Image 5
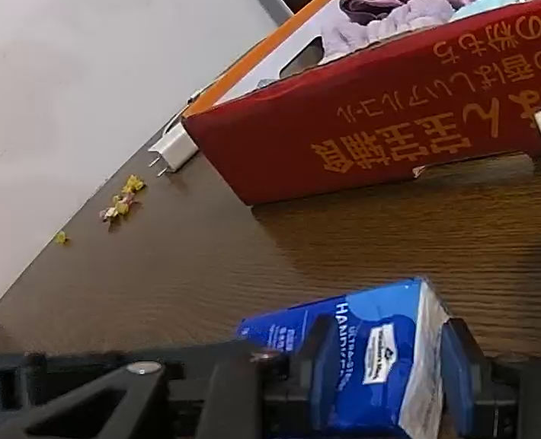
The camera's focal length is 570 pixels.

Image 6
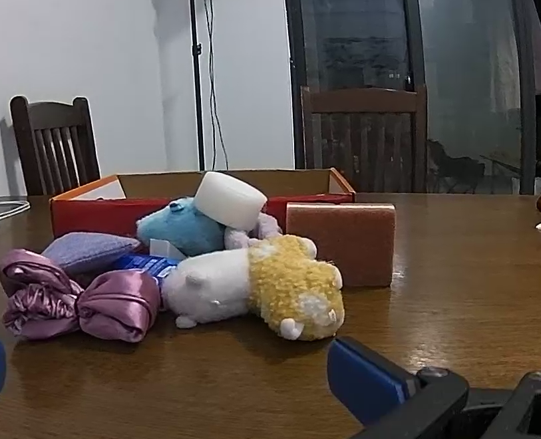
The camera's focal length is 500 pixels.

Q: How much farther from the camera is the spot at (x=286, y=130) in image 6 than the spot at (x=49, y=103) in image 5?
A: 58.4 inches
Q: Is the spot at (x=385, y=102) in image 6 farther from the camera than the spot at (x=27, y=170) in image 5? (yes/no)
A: yes
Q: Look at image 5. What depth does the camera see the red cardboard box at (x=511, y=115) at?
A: around 8.0 inches
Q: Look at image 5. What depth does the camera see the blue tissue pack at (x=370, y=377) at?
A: around 5.4 inches
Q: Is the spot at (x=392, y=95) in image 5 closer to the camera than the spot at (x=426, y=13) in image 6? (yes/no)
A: yes
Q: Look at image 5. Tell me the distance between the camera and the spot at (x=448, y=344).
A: around 4.9 inches
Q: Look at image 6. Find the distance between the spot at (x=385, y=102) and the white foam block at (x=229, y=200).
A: around 45.7 inches
